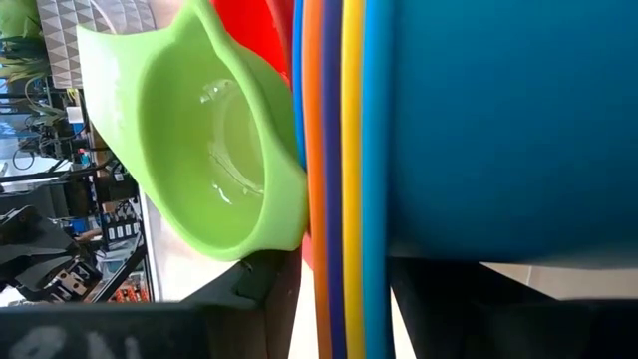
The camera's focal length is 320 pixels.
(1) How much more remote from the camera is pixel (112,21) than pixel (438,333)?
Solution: 0.356 meters
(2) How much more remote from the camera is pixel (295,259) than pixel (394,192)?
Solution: 0.021 meters
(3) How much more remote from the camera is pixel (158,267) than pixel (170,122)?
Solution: 0.663 meters
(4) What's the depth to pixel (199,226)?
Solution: 0.091 meters
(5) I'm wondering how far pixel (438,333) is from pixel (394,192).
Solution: 0.036 meters
